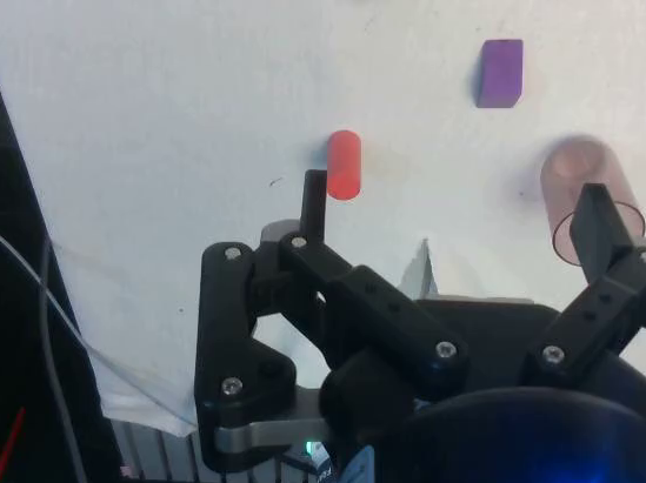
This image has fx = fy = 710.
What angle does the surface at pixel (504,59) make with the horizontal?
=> 44°
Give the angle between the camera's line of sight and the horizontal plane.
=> 48°
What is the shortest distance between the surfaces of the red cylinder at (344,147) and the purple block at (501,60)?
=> 99mm
